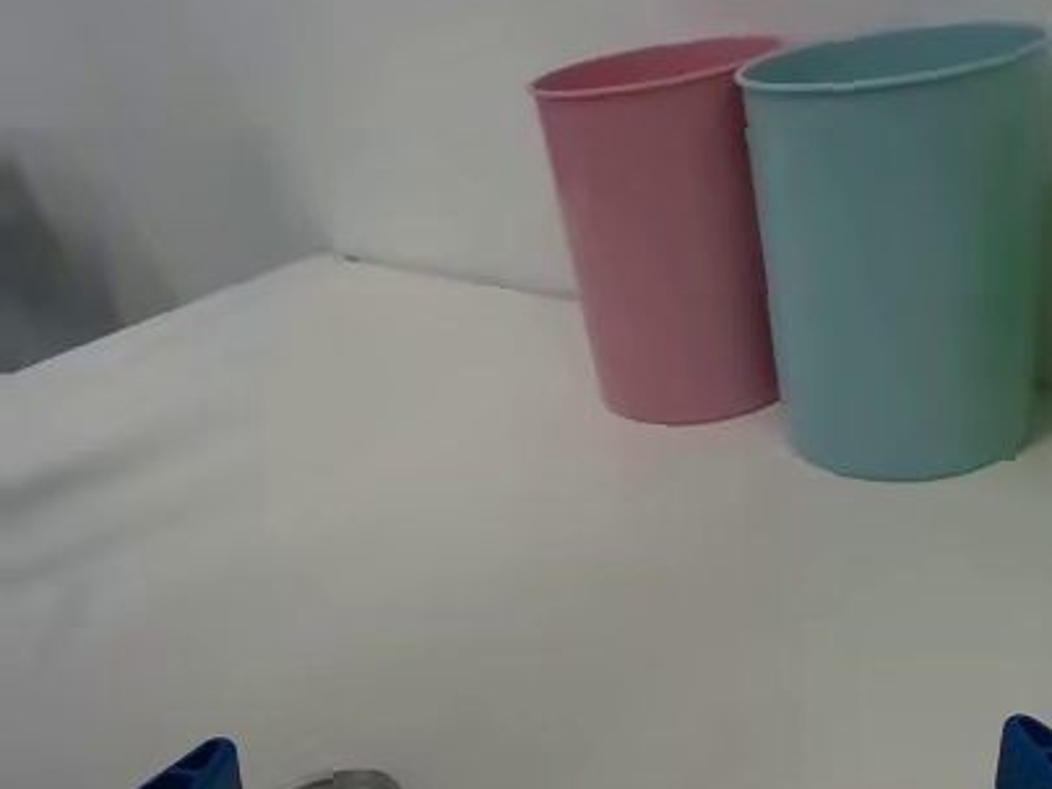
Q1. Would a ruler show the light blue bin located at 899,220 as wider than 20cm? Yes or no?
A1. No

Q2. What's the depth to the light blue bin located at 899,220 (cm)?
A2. 50.4cm from the camera.

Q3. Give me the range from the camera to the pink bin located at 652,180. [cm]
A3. 60.3cm or so.

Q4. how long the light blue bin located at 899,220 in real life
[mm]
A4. About 263mm.

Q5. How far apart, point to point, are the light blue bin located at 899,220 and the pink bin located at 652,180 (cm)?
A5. Looks like 16.1cm.

